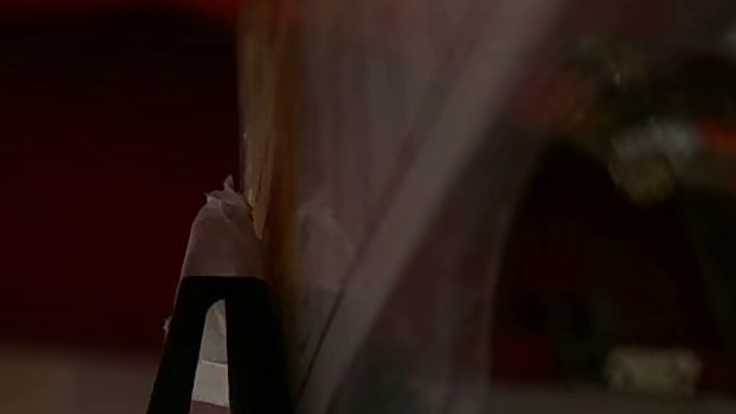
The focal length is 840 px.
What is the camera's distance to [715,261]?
401mm

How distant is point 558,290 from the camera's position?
34.6 cm

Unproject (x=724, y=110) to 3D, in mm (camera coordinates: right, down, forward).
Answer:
(89, -24, 241)

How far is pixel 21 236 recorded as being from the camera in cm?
23.2

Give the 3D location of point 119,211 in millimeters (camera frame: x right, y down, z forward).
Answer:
(-76, 1, 254)

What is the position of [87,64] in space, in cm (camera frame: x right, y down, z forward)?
(-9.2, -4.7, 27.2)

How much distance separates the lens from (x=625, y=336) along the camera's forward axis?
0.35 metres

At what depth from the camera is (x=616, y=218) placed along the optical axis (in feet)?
1.28

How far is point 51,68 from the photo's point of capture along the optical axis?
26.4 centimetres

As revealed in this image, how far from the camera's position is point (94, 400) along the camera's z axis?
7.61 inches

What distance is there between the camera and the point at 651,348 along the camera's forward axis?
0.34 metres

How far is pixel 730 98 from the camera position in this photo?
0.796ft
